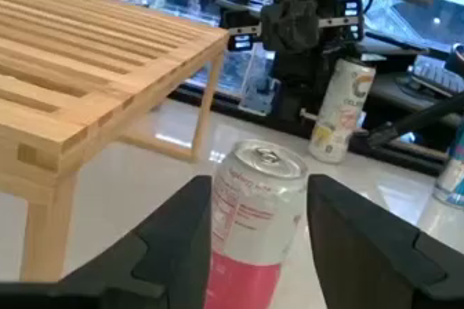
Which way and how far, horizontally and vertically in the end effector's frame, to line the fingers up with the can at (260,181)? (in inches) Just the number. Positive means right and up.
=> (0.6, -2.8)
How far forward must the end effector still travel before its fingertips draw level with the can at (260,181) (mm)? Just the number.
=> 140
